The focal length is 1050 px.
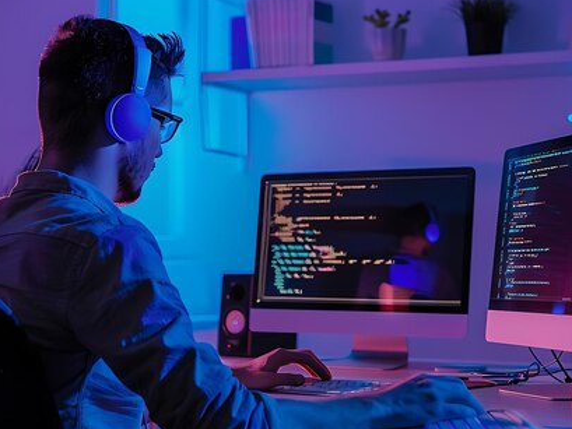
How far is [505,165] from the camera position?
7.74ft

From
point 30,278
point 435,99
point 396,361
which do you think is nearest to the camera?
point 30,278

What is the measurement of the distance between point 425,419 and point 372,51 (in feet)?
5.27

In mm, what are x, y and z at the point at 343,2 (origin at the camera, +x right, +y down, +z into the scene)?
(176, -653, 3208)

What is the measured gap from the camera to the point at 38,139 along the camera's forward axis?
2935mm

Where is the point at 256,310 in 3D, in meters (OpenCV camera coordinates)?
(-0.07, 0.25, 2.67)

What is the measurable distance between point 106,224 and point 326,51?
69.5 inches

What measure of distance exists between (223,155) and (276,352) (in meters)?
1.16

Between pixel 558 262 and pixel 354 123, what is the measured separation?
1.22 m

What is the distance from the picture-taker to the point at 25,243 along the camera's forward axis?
145cm

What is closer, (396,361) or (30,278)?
(30,278)

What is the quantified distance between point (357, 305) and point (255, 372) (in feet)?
1.61

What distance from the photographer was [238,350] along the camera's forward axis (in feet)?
9.33

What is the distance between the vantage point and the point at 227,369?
142cm

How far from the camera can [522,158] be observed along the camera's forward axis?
229 cm

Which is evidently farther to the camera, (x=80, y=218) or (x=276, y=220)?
(x=276, y=220)

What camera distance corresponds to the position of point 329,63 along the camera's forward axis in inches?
121

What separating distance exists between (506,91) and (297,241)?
0.81 m

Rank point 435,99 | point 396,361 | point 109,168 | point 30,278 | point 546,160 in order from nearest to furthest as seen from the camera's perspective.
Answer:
point 30,278
point 109,168
point 546,160
point 396,361
point 435,99

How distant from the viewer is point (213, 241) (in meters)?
3.25

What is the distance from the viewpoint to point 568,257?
2053mm

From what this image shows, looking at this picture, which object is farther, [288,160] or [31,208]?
[288,160]

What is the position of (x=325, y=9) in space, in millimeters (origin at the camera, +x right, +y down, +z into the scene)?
(117, -614, 3120)
